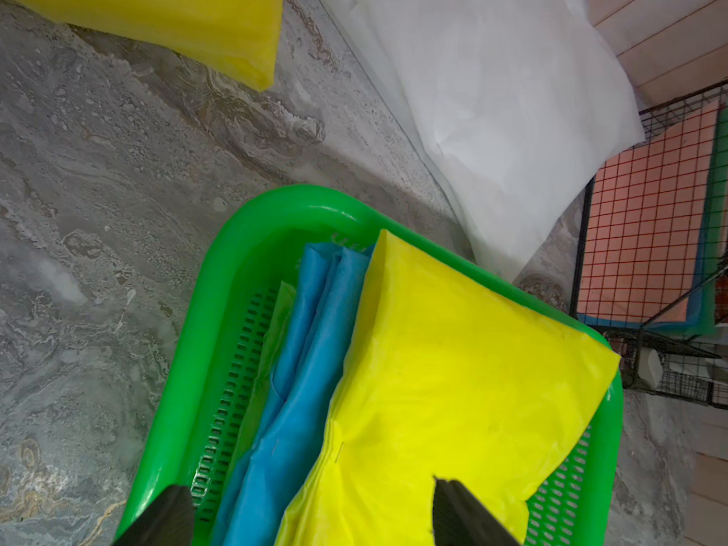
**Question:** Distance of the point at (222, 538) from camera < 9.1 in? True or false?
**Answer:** true

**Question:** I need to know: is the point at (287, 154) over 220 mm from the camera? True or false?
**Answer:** true

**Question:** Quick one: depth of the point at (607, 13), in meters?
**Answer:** About 0.519 m.

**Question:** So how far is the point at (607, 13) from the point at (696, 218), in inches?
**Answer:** Looks like 11.4 in.

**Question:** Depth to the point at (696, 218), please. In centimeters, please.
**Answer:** 39.5 cm from the camera.

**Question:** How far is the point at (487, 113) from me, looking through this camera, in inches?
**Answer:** About 13.6 in from the camera.

